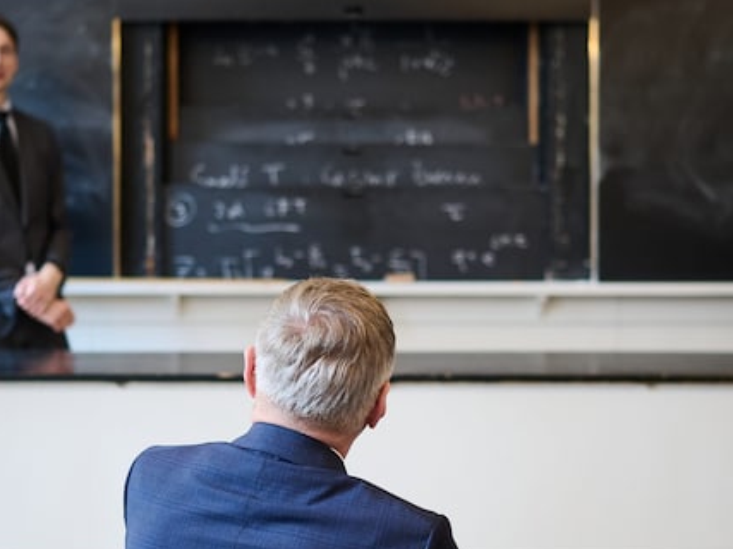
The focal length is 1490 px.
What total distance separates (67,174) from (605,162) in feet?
6.29

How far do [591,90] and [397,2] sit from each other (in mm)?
760

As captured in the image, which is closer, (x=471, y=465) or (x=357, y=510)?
(x=357, y=510)

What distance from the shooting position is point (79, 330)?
5260mm

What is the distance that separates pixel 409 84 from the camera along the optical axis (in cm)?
550

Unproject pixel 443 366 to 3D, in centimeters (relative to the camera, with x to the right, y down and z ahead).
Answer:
(19, 23, 371)

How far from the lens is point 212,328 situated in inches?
209

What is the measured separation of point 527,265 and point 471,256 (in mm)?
204

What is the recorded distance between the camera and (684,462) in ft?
11.7

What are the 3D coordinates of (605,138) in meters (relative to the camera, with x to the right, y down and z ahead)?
(0.85, -0.49, 5.41)

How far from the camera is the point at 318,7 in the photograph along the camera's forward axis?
17.5 ft

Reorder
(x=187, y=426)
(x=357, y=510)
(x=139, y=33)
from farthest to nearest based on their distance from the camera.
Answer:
(x=139, y=33) → (x=187, y=426) → (x=357, y=510)

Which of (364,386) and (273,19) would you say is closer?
(364,386)

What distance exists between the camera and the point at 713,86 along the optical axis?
17.9ft

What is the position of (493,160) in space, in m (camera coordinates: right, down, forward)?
(0.46, -0.41, 5.45)

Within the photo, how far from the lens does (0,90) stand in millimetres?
4607

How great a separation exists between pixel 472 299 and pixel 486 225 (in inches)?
10.9

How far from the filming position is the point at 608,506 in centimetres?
354

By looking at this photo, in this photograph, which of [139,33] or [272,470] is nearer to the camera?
[272,470]

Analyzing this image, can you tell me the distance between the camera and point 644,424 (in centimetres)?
355

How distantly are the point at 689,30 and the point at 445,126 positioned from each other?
0.93 metres

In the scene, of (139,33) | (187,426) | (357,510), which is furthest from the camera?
(139,33)

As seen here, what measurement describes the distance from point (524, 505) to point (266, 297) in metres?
1.93
